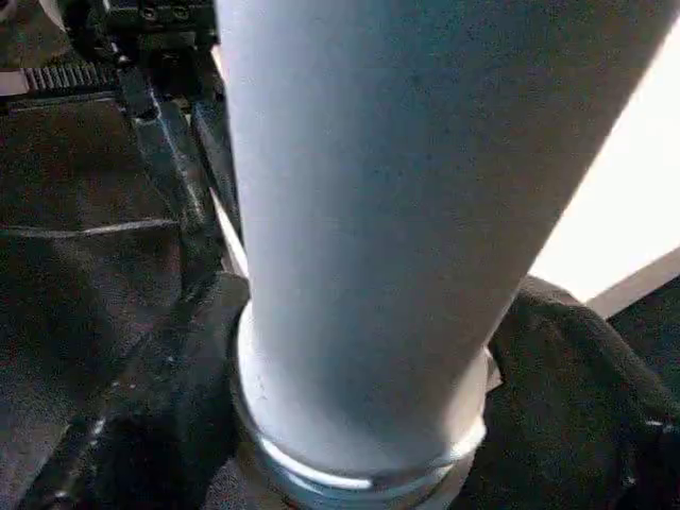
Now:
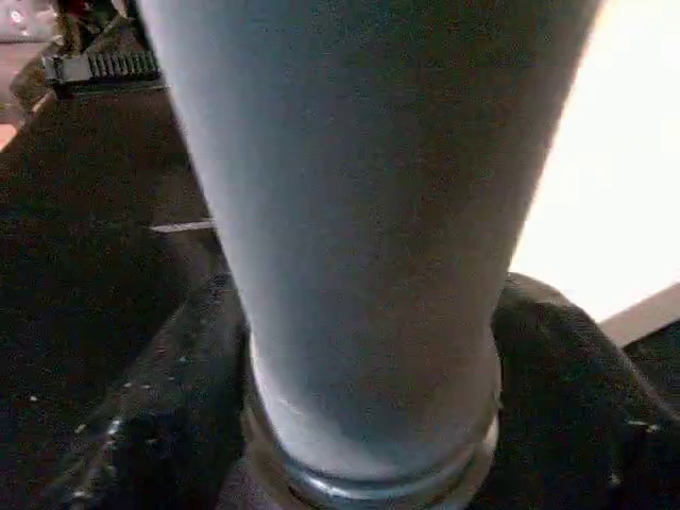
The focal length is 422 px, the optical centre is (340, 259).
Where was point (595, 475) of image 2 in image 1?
on the gripper
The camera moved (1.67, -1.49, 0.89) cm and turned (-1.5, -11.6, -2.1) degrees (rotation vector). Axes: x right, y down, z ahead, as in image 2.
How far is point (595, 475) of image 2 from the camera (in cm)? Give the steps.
Match in image 1: it moves with the camera, so can't triangulate
Estimated depth ≈ 6.1 cm
